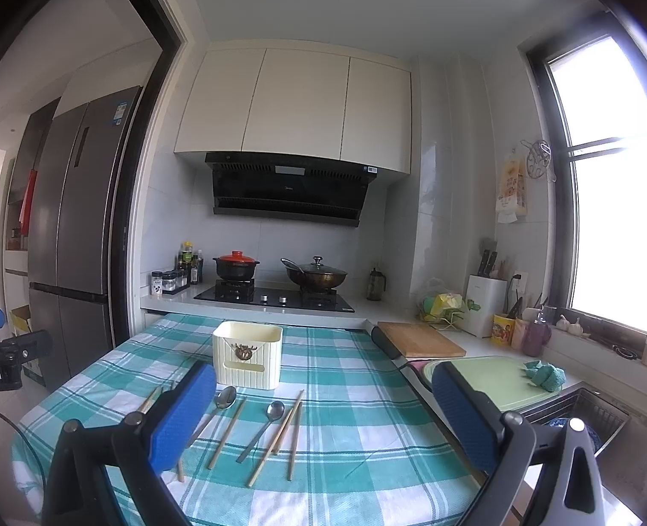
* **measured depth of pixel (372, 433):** 16.6 inches
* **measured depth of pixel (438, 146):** 46.5 inches
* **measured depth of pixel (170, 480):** 8.9 inches
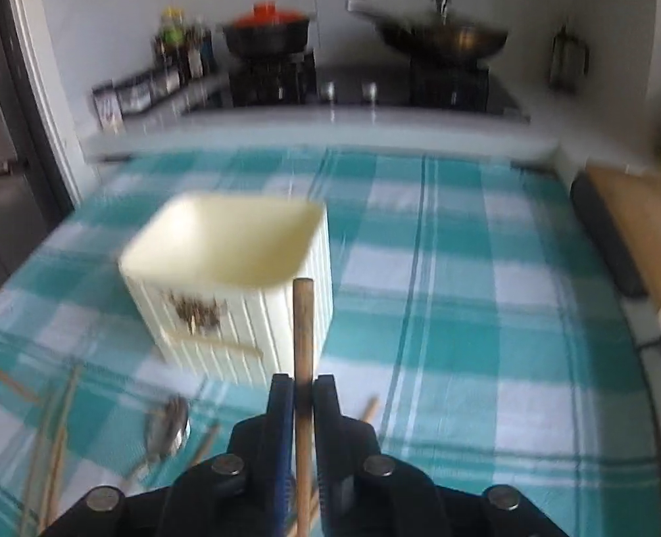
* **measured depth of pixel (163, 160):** 30.2 inches
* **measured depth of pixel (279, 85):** 35.0 inches
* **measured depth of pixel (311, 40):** 43.3 inches
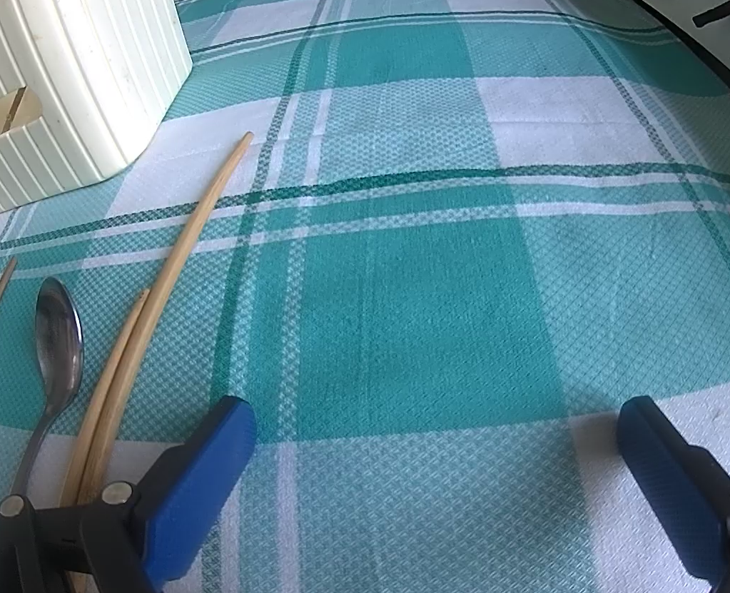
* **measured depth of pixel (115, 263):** 6.3 inches
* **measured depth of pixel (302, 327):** 5.2 inches
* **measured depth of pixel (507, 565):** 3.4 inches
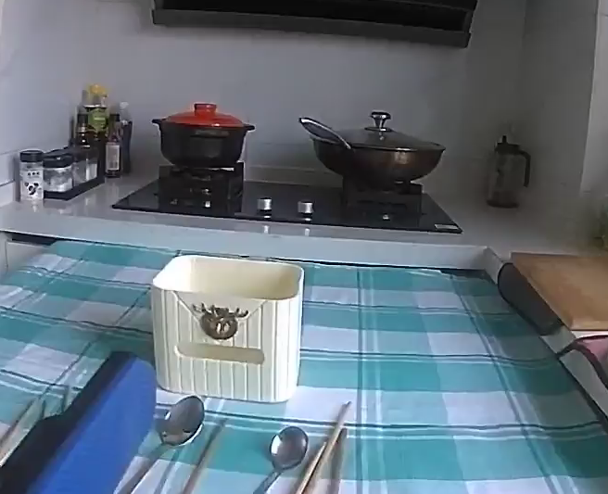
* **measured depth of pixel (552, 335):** 28.4 inches
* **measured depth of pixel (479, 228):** 47.8 inches
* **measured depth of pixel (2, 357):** 25.2 inches
